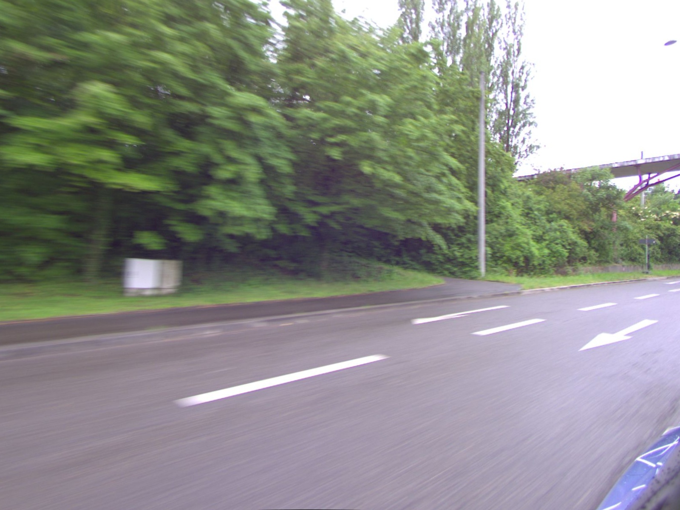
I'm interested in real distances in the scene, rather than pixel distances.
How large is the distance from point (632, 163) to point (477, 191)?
614 inches

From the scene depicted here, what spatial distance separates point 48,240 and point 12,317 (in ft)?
11.2

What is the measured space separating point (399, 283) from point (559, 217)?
1687 centimetres

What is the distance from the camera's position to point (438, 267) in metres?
25.1

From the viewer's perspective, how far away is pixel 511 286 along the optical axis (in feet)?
59.0

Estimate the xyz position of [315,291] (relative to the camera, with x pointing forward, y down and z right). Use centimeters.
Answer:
(1358, 113, -81)

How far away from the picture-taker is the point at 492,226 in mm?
25546

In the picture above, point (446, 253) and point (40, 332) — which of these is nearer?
point (40, 332)

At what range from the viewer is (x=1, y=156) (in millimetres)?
7683

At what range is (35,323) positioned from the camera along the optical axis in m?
7.60

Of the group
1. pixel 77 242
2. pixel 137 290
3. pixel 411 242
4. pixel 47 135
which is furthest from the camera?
pixel 411 242

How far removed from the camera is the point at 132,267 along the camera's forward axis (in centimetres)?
1174

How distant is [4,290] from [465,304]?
12328mm

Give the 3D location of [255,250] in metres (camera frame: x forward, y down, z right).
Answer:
(17.60, -0.19, -3.58)

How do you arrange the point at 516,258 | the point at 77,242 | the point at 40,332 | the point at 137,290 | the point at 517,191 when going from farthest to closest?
the point at 517,191 > the point at 516,258 > the point at 137,290 > the point at 77,242 > the point at 40,332

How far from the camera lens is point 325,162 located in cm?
1554

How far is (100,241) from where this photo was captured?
13264 millimetres

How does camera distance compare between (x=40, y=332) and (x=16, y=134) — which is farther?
(x=16, y=134)

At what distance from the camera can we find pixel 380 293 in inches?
573

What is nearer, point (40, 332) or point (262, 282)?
point (40, 332)

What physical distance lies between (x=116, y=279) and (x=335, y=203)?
24.1 feet

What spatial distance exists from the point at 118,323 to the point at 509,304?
1091 cm

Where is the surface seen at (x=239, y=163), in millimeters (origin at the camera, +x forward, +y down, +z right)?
(10163, -2145, -2478)
